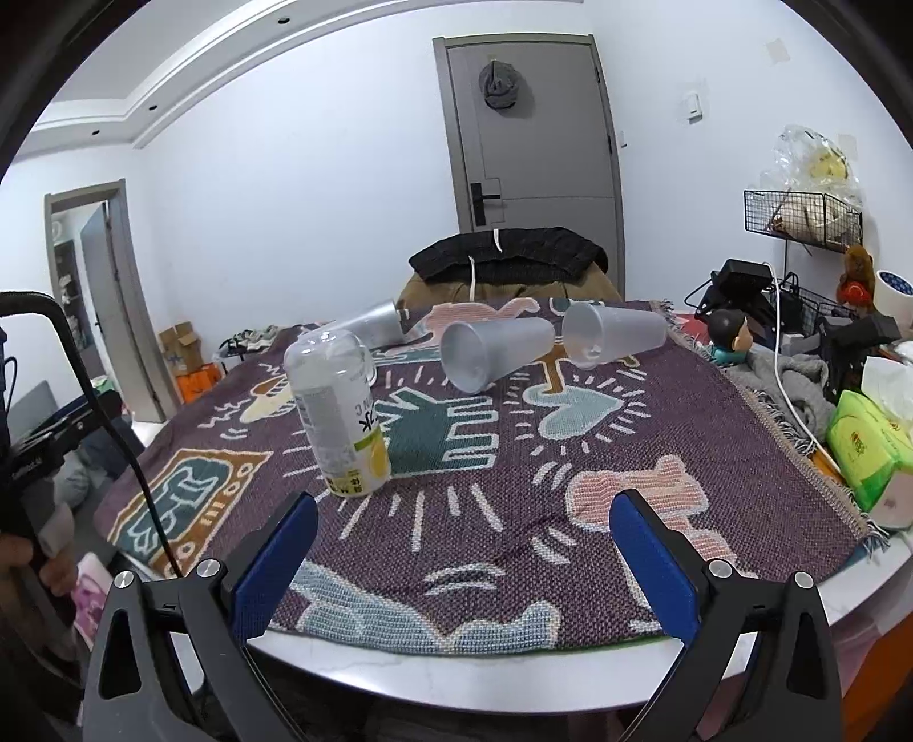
Is the frosted cup seen at (480, 354) small enough across to fit a 130 millimetres opening? (yes/no)
Answer: yes
closer to camera: the patterned blanket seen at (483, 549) or the frosted cup seen at (480, 354)?
Answer: In the comparison between the patterned blanket and the frosted cup seen at (480, 354), the closer to the camera is the patterned blanket.
how far between the frosted cup seen at (480, 354) and the patterned blanket seen at (483, 549)
Answer: A straight line from the frosted cup seen at (480, 354) to the patterned blanket seen at (483, 549) would be 224 millimetres long.
